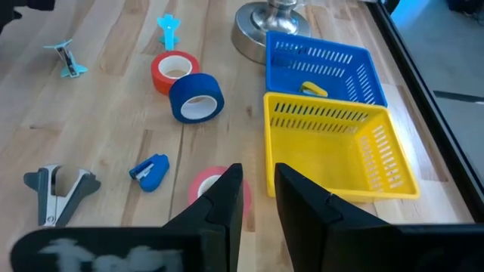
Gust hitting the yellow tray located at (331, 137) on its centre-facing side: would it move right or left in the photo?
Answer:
right
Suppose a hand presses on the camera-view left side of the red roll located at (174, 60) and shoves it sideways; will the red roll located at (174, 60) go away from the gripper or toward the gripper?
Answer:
toward the gripper
